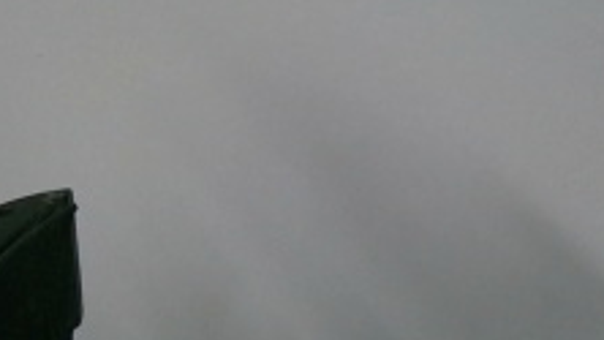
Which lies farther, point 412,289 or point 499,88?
point 499,88

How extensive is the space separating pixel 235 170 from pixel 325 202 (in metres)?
0.027

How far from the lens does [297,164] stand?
169mm

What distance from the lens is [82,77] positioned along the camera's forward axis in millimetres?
188

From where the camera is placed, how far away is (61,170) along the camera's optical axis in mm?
169

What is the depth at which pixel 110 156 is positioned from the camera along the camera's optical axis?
172 mm

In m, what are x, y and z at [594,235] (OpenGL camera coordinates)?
(0.077, -0.017, -0.156)

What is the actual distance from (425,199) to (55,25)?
0.450ft

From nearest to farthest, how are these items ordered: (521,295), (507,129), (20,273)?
(20,273) → (521,295) → (507,129)

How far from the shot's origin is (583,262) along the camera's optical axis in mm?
152

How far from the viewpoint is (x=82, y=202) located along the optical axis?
6.43 inches

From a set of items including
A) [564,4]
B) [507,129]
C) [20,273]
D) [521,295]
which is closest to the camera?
[20,273]

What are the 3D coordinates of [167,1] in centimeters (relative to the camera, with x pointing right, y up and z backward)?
(-4.8, 6.0, -20.8)

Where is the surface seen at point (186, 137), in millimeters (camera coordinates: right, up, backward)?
(-34, 10, -175)

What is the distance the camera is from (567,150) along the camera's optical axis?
17.1 centimetres

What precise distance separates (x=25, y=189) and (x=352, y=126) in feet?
0.311

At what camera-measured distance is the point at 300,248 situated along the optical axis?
6.08 inches

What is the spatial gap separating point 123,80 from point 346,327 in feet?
0.344

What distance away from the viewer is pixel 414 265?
0.498 feet

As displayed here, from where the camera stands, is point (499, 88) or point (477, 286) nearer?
point (477, 286)

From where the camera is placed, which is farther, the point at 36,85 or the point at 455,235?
the point at 36,85

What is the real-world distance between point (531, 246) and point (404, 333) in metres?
0.042
